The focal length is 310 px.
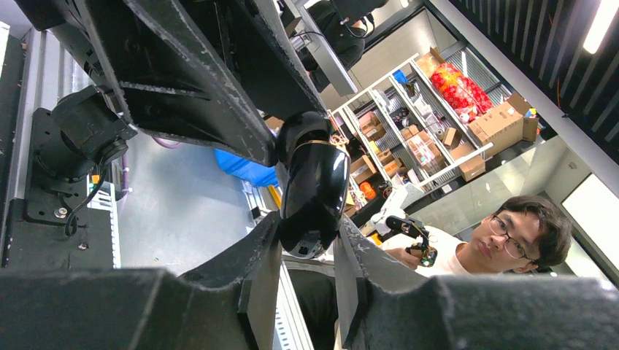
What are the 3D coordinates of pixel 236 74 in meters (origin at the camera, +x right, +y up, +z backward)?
(-0.038, 0.053, -0.158)

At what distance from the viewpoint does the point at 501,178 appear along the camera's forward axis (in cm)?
381.9

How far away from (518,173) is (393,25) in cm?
249.5

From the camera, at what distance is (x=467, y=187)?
3.739 m

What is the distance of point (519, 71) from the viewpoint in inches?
149.15

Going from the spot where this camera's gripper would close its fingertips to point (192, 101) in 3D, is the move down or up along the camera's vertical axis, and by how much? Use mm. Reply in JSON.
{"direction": "up", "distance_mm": 53}

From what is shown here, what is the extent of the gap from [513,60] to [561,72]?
64.8 centimetres

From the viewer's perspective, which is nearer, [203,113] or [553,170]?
[203,113]

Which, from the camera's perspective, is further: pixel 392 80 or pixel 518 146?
pixel 392 80

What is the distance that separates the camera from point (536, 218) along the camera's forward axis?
2.805 ft

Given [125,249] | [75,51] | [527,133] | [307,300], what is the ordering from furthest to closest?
[527,133] > [307,300] > [125,249] > [75,51]

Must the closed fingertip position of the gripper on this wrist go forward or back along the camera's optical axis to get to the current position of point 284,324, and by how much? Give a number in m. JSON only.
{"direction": "back", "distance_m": 0.096}

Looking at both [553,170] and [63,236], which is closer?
[63,236]

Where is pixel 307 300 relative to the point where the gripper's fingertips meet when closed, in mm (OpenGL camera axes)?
(-6, -296, -660)

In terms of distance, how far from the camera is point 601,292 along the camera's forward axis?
0.034m

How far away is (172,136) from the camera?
150 mm

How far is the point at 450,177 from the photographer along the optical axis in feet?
12.007

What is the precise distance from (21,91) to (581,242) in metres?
5.460

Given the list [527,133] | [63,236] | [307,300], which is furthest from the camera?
[527,133]

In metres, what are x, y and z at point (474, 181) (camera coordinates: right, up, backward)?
(1.927, -0.042, -3.690)

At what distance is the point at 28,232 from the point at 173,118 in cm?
37.5

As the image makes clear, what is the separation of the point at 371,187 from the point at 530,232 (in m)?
3.122

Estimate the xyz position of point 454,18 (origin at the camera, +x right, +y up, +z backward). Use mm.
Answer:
(1952, 2178, -4234)

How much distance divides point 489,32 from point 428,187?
88.73 inches

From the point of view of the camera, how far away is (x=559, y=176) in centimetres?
408.6

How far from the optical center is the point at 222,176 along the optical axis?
0.826 metres

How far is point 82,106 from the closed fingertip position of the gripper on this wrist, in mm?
376
